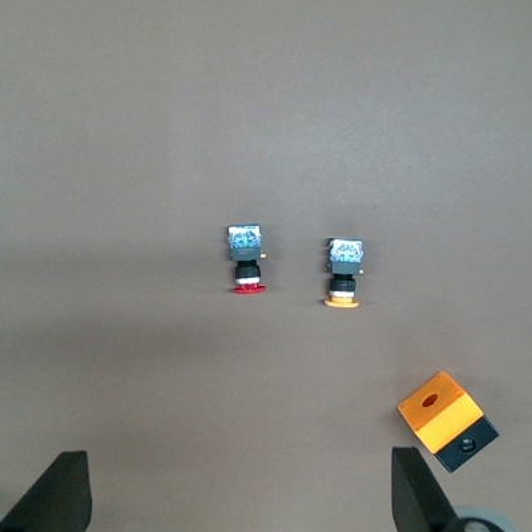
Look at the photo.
Query: Would the gripper have to move left or right to meet the yellow-capped push button at [342, 275]?
Result: Right.
Query: From where this photo was taken, how far away is the yellow-capped push button at [342, 275]? Report lengths in cm. A rough figure will do.
Result: 59cm.
Query: Is the orange block at [444, 420] left or right of the robot hand?
Result: Right.
Query: Would the hand remain short of the orange block at [444, 420] following a 90cm forward move along its axis?
Result: No.
